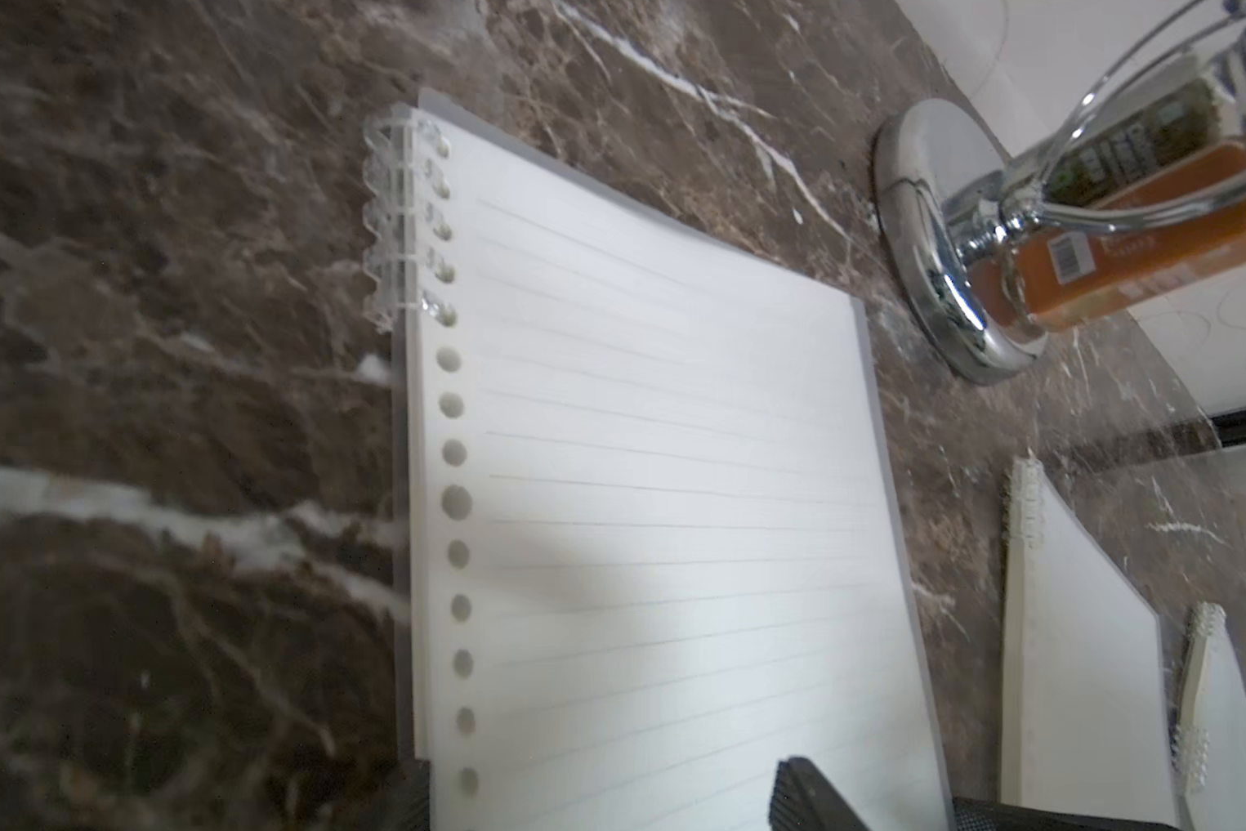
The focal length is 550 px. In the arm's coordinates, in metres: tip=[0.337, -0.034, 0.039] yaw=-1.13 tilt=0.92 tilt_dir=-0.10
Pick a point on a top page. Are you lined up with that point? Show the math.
Top page: pixel (671, 498)
Where the gripper would land if lowered straight down: (529, 763)
Offset right in the picture ≈ 0.040 m
Offset up in the picture ≈ 0.060 m
Picture right, in the arm's axes = (cos(yaw), sin(yaw)) = (cos(-1.13), sin(-1.13)) = (0.427, -0.904)
Picture up, in the arm's axes = (-sin(yaw), cos(yaw)) = (0.904, 0.427)
Move = offset right · picture right + offset up · picture up = 0.040 · (0.427, -0.904) + 0.060 · (0.904, 0.427) = (0.071, -0.011) m
New position = tip + move = (0.337, -0.034) + (0.071, -0.011) = (0.408, -0.045) m
Length of the move = √(0.071² + (-0.011)²) = 0.072 m
Lined up (within 0.02 m)? 0.072 ≥ 0.02, so no
